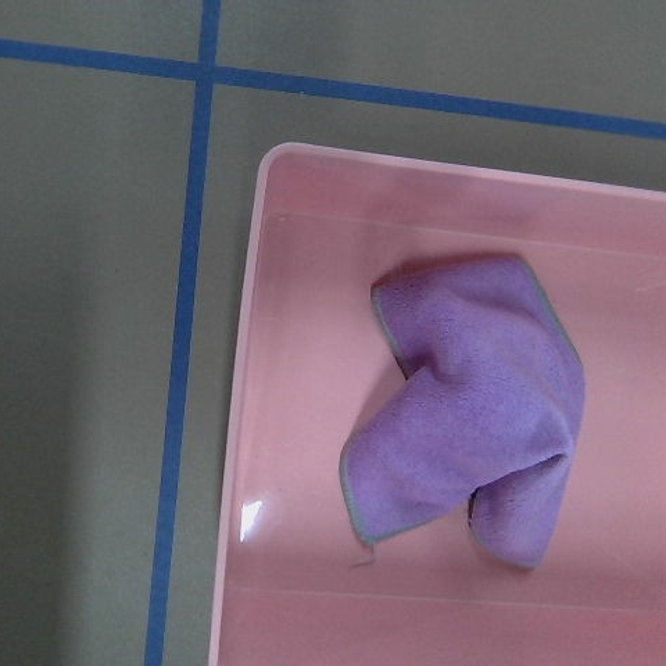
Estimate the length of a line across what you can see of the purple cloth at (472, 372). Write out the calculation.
Real size ≈ 14.8 cm
Opposite edges: (447, 511), (494, 259)
Apparent size = √((494 - 447)² + (511 - 259)²) = 256 px
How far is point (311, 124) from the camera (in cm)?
37.8
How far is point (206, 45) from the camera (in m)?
0.371
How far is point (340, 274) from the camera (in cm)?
37.9
